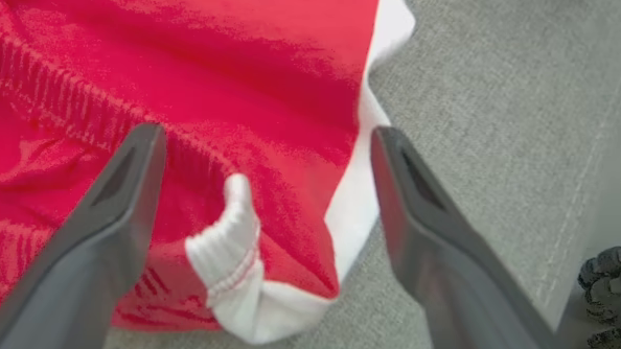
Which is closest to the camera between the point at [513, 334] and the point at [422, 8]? the point at [513, 334]
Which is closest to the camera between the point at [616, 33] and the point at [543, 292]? the point at [543, 292]
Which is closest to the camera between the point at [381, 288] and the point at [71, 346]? the point at [71, 346]
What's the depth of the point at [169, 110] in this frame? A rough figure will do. 6 inches
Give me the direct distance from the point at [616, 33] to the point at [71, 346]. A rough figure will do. 9 inches
